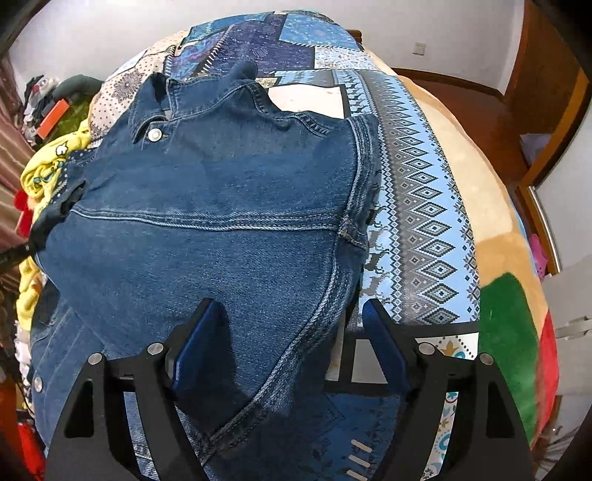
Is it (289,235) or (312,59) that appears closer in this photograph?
(289,235)

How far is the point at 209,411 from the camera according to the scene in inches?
3.47

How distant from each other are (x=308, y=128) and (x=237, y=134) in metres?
0.068

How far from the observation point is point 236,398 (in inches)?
3.64

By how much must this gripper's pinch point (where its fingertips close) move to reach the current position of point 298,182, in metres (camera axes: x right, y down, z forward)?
(0.006, -0.076, 0.013)

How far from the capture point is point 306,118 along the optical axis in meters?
0.196

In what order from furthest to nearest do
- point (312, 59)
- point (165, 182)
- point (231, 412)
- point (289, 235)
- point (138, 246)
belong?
point (312, 59) > point (165, 182) > point (138, 246) > point (289, 235) > point (231, 412)

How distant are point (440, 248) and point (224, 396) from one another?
0.495 ft

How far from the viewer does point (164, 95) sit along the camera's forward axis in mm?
220

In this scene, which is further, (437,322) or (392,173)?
(392,173)

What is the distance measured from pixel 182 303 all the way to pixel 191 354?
0.171ft

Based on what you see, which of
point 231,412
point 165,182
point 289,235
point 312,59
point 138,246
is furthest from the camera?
point 312,59

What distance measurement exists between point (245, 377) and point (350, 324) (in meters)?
0.065

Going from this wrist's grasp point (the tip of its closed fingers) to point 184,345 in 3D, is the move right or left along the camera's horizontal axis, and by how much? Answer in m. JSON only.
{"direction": "left", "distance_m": 0.040}

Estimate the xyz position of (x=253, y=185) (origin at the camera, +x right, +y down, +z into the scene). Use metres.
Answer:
(-0.024, -0.040, 0.151)

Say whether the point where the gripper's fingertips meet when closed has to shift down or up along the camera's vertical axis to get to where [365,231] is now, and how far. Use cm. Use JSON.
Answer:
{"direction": "up", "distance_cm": 4.5}

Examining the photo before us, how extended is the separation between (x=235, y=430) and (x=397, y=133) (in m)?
0.244

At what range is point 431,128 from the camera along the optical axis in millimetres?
169

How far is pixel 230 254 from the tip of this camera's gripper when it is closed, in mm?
46

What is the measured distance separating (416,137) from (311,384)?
0.207 m

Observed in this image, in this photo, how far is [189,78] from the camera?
302 millimetres

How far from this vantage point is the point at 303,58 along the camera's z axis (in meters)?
0.345

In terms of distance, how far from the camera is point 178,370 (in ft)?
0.207

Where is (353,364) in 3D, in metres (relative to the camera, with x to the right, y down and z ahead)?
(0.036, 0.066, 0.109)

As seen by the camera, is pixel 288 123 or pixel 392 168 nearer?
pixel 392 168

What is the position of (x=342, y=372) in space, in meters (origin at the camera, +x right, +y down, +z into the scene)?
(0.029, 0.070, 0.108)

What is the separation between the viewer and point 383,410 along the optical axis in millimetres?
89
